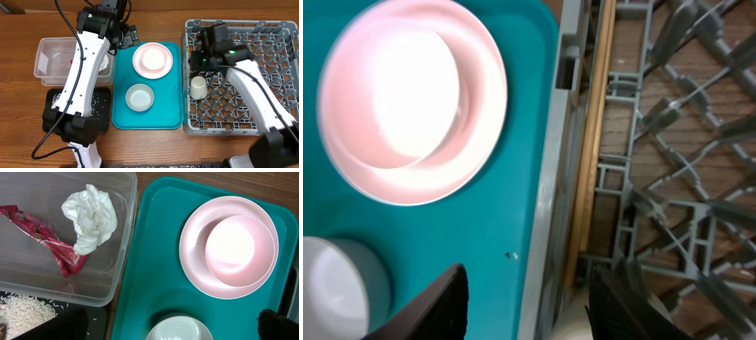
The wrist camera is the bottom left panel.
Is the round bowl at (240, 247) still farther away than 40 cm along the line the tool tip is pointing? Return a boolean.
false

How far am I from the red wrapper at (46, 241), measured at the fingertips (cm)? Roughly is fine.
27 cm

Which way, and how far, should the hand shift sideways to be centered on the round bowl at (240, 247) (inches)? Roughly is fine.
right: 5 in

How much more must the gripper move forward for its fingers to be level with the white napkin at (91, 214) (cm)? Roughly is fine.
19 cm

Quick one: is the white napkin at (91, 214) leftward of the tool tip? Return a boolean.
true

